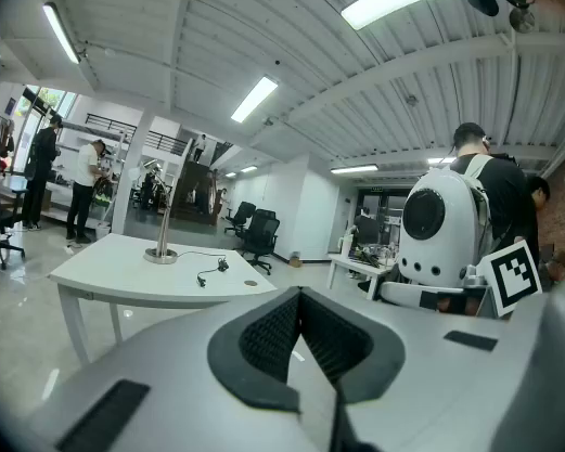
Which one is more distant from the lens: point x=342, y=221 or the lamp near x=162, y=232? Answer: That's point x=342, y=221.
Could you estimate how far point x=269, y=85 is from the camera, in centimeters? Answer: The depth is 143 cm.
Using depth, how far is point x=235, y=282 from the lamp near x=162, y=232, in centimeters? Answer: My estimate is 39 cm.
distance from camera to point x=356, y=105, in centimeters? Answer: About 184 cm from the camera.
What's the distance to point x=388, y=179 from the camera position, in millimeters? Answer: Depth: 3991 mm.
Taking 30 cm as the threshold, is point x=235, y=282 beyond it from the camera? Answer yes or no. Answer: yes
